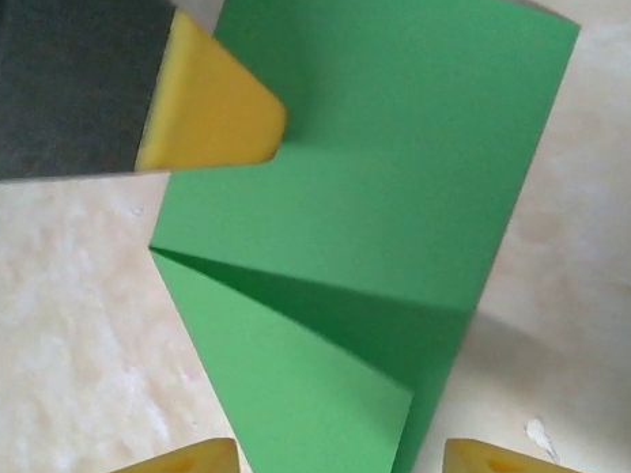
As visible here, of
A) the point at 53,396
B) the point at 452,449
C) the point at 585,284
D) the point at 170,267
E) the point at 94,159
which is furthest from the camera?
the point at 53,396

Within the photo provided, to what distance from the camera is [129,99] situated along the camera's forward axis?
0.373 ft

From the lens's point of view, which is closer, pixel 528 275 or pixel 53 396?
pixel 528 275

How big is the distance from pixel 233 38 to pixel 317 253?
0.068m

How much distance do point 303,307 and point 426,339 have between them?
0.037 meters

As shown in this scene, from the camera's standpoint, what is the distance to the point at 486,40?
15.3 cm

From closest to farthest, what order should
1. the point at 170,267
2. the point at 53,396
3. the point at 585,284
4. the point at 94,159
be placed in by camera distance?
the point at 94,159 < the point at 585,284 < the point at 170,267 < the point at 53,396

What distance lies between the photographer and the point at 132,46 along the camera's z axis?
0.367ft

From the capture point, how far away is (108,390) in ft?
0.752

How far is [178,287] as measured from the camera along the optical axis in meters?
0.163

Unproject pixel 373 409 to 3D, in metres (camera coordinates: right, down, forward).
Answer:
(0.016, 0.047, 0.141)

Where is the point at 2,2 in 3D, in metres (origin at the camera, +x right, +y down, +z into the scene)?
(-0.060, -0.045, 0.106)

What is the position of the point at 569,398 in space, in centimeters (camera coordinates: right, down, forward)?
(6.7, 4.3, 13.5)

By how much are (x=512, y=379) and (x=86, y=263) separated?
19.3cm

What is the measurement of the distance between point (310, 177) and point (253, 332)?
0.048m

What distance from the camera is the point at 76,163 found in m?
0.114

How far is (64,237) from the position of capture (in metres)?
0.260

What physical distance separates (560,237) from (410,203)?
0.139ft

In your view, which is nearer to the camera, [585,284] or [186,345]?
[585,284]

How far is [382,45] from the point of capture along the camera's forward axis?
156 mm

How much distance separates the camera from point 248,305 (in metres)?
0.153

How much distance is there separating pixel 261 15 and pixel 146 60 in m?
0.059

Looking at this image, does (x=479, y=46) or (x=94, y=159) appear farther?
(x=479, y=46)
